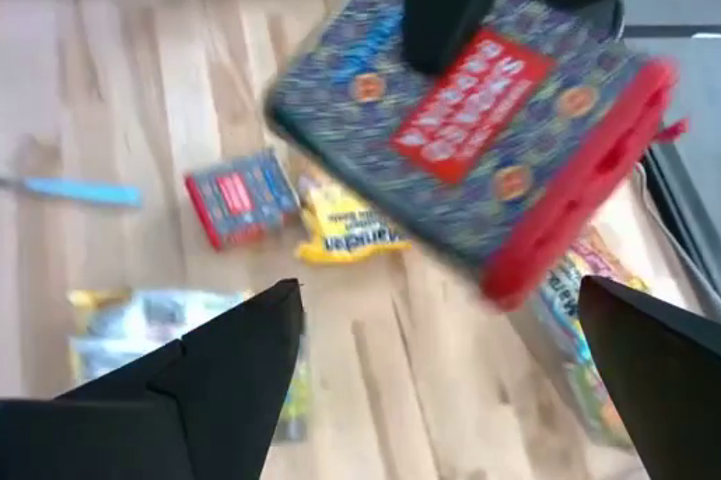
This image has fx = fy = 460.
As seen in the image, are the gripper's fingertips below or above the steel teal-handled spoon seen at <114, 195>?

below

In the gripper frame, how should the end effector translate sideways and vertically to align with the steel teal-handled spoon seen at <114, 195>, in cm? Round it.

left 28, down 6

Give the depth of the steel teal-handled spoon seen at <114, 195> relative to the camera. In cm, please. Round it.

40

